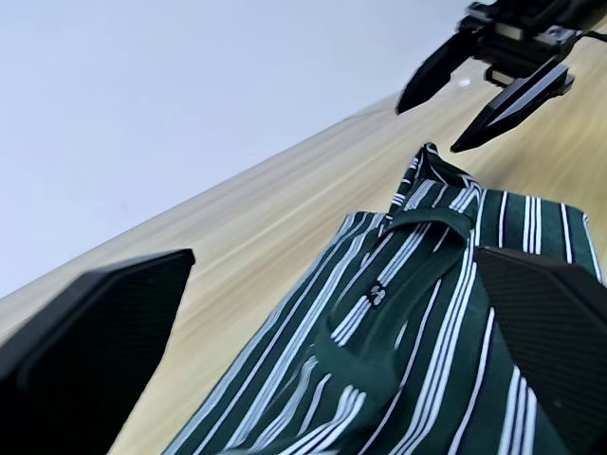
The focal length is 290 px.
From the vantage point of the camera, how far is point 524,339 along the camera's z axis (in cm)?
7.1

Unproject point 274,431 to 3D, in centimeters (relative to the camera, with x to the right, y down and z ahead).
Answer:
(-2.2, 11.5, 17.5)

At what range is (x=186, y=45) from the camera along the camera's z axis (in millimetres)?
594

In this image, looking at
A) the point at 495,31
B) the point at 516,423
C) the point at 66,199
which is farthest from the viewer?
the point at 66,199

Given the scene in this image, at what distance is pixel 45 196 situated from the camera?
50.1 cm

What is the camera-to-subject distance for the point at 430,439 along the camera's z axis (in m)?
0.155

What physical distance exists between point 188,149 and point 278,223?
1.188 ft

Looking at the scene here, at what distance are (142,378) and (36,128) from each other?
628 millimetres

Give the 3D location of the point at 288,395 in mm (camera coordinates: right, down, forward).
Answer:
(-14, 103, 192)

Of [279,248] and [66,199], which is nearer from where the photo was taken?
[279,248]

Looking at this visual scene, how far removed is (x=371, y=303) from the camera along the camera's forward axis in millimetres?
229

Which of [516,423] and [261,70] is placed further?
[261,70]

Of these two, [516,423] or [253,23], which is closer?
[516,423]

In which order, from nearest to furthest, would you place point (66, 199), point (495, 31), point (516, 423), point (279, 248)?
point (516, 423), point (495, 31), point (279, 248), point (66, 199)

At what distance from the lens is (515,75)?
23.1 centimetres

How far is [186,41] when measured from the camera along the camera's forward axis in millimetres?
592

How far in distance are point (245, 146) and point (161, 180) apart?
21.7 cm

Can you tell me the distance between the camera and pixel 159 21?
556 millimetres

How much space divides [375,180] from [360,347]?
29.3 centimetres

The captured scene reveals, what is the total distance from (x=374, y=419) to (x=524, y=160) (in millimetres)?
348

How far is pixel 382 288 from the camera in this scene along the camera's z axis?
9.30 inches

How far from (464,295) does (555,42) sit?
0.199m

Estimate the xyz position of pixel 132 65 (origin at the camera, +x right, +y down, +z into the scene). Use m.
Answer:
(-0.340, -0.338, 0.548)
